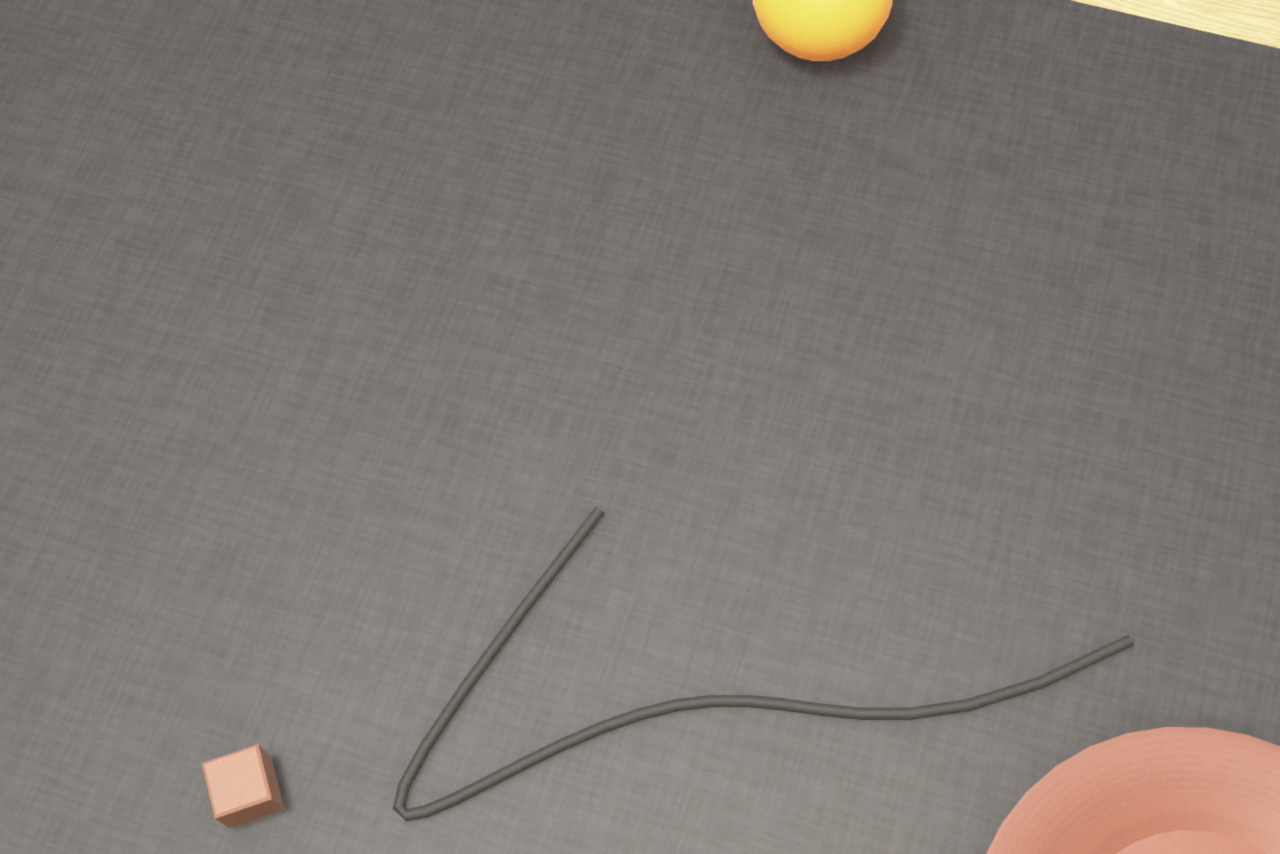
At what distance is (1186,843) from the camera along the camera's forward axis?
2.573 feet

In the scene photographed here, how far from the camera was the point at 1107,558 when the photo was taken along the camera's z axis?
2.774 ft

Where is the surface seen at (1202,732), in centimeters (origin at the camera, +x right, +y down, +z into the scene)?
(26.7, 14.5, 79.4)

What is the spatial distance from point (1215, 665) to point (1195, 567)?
0.167 feet

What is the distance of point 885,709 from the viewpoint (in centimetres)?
81.4

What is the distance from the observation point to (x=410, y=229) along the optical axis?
93.8cm

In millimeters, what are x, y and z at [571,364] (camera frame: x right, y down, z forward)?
(-37, -34, 901)

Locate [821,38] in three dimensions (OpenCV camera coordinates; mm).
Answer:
(100, -215, 926)

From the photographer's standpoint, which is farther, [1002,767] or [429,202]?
[429,202]

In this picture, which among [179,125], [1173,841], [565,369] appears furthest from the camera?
[179,125]

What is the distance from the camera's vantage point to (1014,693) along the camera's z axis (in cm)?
81.4

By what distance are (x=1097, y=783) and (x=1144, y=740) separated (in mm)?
31

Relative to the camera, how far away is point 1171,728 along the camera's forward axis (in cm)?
79.5

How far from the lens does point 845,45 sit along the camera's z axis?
933mm

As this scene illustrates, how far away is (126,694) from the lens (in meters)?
0.837

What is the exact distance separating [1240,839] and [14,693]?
1.972ft

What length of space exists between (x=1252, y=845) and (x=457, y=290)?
0.493 meters

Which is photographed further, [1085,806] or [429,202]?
[429,202]

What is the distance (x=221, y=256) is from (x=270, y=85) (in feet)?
0.379

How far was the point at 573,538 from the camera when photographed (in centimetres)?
85.5

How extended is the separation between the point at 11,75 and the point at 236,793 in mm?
469

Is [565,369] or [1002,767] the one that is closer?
[1002,767]

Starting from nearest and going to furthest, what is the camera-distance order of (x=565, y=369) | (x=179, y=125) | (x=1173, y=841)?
1. (x=1173, y=841)
2. (x=565, y=369)
3. (x=179, y=125)
